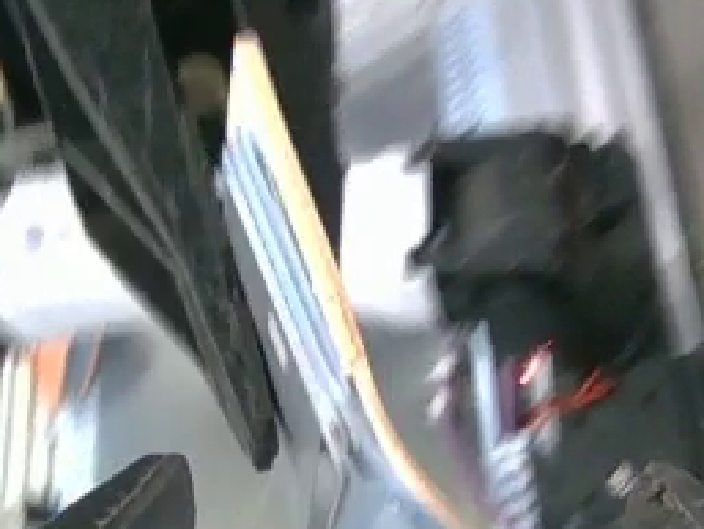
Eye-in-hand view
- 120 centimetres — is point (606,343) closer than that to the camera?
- yes
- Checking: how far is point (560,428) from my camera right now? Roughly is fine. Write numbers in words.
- fifty-nine centimetres
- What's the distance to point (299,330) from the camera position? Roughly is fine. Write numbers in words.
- nineteen centimetres
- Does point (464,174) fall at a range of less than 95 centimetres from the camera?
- yes
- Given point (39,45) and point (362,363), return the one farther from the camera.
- point (39,45)
